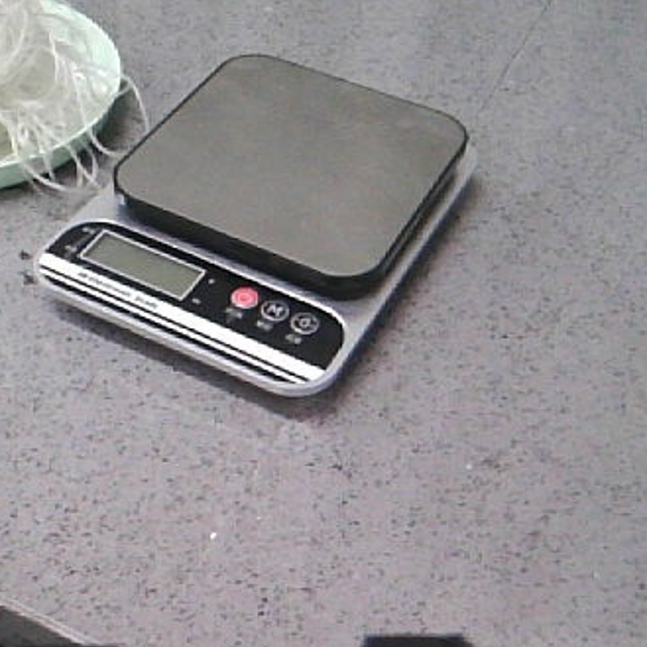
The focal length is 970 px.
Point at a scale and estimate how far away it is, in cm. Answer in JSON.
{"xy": [254, 235], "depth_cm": 42.6}
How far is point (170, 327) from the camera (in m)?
0.410
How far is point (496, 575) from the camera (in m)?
0.364
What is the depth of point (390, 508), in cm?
38.0
